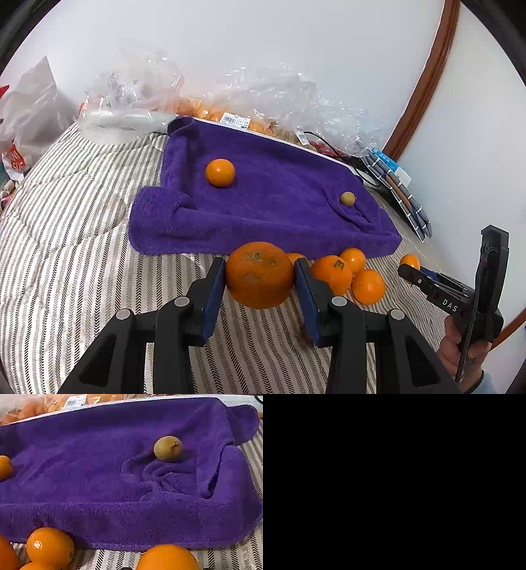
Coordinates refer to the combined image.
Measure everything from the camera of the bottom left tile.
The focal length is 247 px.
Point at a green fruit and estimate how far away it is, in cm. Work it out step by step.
Location: (168, 448)
Endpoints: (153, 449), (182, 449)
Apparent span = 182 - 153 = 29 px
Actual span: about 2.8 cm
Depth = focal length * actual span / apparent span = 247 * 2.8 / 29 = 23.8 cm
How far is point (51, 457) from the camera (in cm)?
28.8
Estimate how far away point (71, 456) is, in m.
0.284
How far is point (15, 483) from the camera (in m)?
0.260
